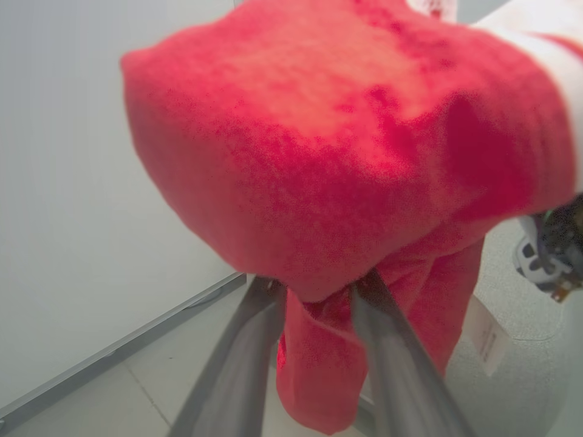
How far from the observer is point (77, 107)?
1.709ft

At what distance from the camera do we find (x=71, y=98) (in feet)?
1.678

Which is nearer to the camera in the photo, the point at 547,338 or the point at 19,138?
the point at 547,338

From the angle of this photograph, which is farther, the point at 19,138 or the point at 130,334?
the point at 130,334

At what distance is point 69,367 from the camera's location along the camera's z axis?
25.43 inches

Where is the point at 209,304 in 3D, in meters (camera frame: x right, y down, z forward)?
(-0.239, 0.254, 0.915)

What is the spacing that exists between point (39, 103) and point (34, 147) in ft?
0.231

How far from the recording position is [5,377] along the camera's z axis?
0.560m

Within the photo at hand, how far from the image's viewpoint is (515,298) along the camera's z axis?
1.192ft

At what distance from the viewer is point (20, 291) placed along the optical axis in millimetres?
542

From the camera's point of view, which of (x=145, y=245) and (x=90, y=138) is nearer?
(x=90, y=138)

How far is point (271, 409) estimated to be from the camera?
589 millimetres

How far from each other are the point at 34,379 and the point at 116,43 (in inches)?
25.61

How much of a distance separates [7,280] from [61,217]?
0.423ft

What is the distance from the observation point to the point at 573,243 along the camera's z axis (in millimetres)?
90

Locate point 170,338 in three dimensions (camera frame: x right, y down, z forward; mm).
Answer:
(-308, 310, 802)

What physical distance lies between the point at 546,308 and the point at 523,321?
49 millimetres

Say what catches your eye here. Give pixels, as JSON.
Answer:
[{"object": "white tag", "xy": [486, 333]}]
